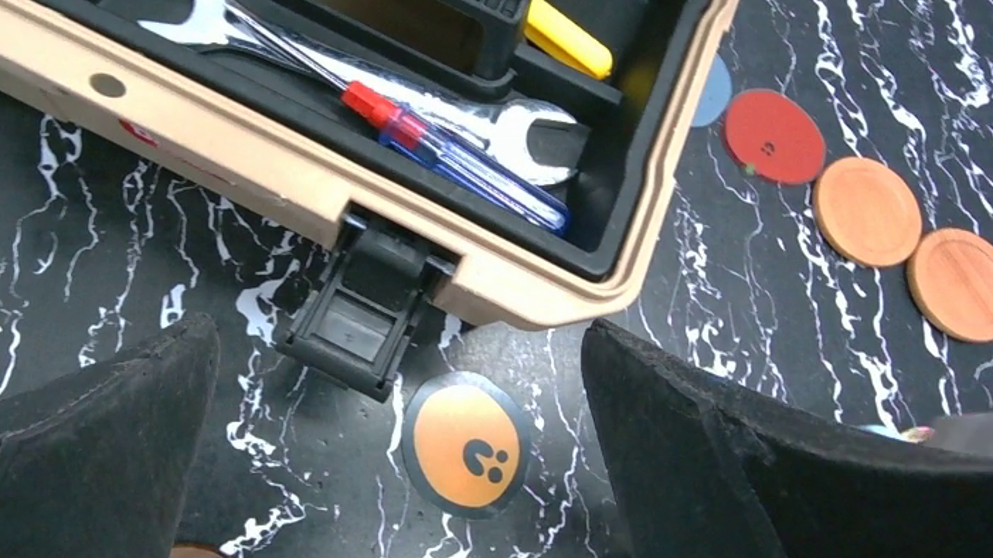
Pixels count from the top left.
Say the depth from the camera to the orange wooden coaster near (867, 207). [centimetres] 47.3
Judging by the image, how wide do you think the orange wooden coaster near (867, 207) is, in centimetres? 9.0
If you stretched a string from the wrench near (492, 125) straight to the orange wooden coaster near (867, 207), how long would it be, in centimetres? 36.2
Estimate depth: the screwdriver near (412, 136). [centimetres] 28.2
